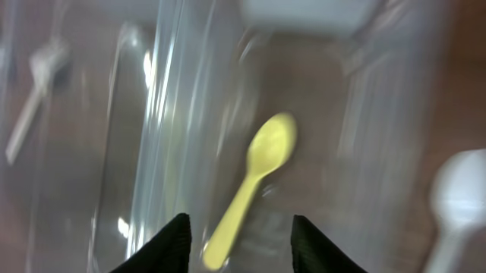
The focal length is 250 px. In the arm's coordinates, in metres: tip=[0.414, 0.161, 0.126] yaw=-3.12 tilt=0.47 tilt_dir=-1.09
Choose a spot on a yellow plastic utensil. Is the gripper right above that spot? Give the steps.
Yellow plastic utensil: at (272, 144)
Where the gripper would land: (272, 173)
Offset right in the picture ≈ 0.001 m
Offset up in the picture ≈ 0.027 m
Picture right, in the arm's axes = (cos(yaw), sin(yaw)) = (cos(-3.12), sin(-3.12)) = (-1.000, -0.022)
Picture up, in the arm's axes = (-sin(yaw), cos(yaw)) = (0.022, -1.000)
Move = offset right × picture right + offset up × picture up = 0.001 × (-1.000, -0.022) + 0.027 × (0.022, -1.000) = (0.000, -0.027) m
Goal = tip + move = (0.414, 0.161) + (0.000, -0.027) = (0.414, 0.134) m
Length of the move = √(0.000² + (-0.027)²) = 0.027 m
Lined up (within 0.02 m)? 0.027 ≥ 0.02, so no
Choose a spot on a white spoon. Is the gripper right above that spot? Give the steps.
White spoon: at (459, 186)
Where the gripper would land: (272, 173)
Offset right in the picture ≈ 0.143 m
Offset up in the picture ≈ -0.004 m
Picture right, in the arm's axes = (cos(yaw), sin(yaw)) = (cos(-3.12), sin(-3.12)) = (-1.000, -0.022)
Picture up, in the arm's axes = (-sin(yaw), cos(yaw)) = (0.022, -1.000)
Move = offset right × picture right + offset up × picture up = 0.143 × (-1.000, -0.022) + (-0.004) × (0.022, -1.000) = (-0.143, 0.001) m
Goal = tip + move = (0.414, 0.161) + (-0.143, 0.001) = (0.271, 0.162) m
Length of the move = √((-0.143)² + 0.001²) = 0.143 m
Lined up (within 0.02 m)? 0.143 ≥ 0.02, so no
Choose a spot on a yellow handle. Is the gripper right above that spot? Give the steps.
Yellow handle: at (220, 243)
Where the gripper would land: (272, 173)
Offset right in the picture ≈ -0.050 m
Offset up in the picture ≈ -0.071 m
Picture right, in the arm's axes = (cos(yaw), sin(yaw)) = (cos(-3.12), sin(-3.12)) = (-1.000, -0.022)
Picture up, in the arm's axes = (-sin(yaw), cos(yaw)) = (0.022, -1.000)
Move = offset right × picture right + offset up × picture up = -0.050 × (-1.000, -0.022) + (-0.071) × (0.022, -1.000) = (0.048, 0.072) m
Goal = tip + move = (0.414, 0.161) + (0.048, 0.072) = (0.462, 0.233) m
Length of the move = √(0.048² + 0.072²) = 0.087 m
Lined up (within 0.02 m)? 0.087 ≥ 0.02, so no
